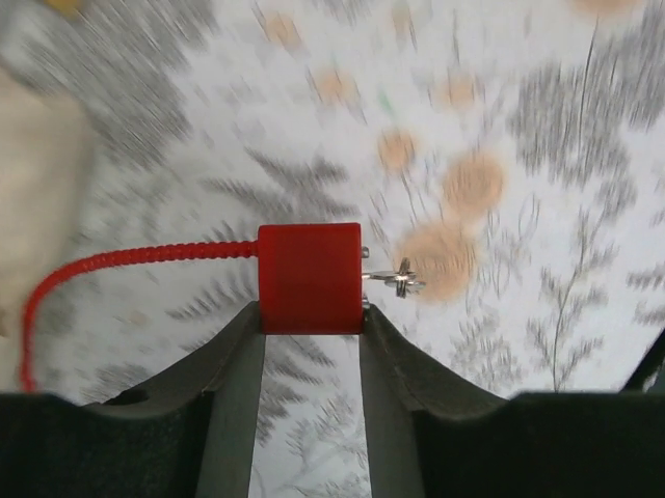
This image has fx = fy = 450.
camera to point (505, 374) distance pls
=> 0.228 meters.
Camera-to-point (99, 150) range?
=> 0.222 meters.
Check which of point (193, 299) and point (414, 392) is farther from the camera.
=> Point (193, 299).
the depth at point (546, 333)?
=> 0.223 meters.
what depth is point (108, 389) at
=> 0.247 meters.
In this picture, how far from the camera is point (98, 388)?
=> 0.248 meters.
